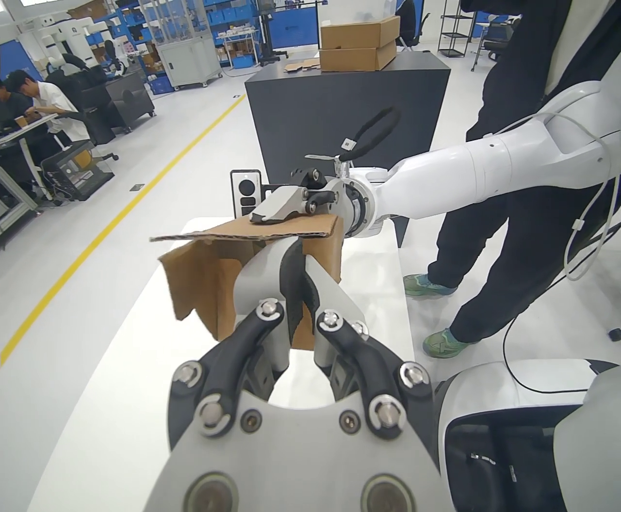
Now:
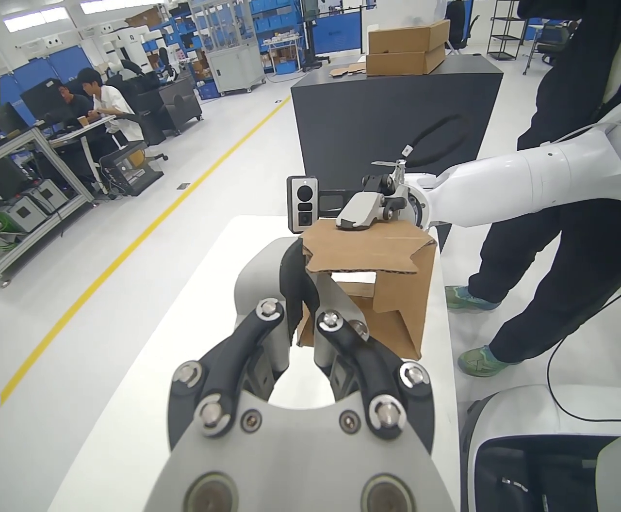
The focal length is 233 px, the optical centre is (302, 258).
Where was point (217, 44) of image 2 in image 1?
[168, 37]
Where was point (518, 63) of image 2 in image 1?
[467, 60]
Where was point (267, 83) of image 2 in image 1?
[224, 77]
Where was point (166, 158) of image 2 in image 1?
[116, 158]
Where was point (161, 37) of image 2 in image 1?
[106, 29]
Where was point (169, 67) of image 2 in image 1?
[116, 61]
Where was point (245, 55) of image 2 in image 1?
[199, 48]
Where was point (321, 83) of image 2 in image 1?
[276, 78]
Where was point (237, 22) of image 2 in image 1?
[190, 13]
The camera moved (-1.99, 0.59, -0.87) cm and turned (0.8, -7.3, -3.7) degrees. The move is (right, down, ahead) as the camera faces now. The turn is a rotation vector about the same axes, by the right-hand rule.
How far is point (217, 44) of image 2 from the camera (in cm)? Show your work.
Same point in image 1: (168, 37)
Lens distortion: too large to triangulate
Estimated depth: about 436.4 cm
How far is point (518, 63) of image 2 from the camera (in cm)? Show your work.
Same point in image 1: (467, 60)
Lens distortion: too large to triangulate
Estimated depth: about 372.2 cm
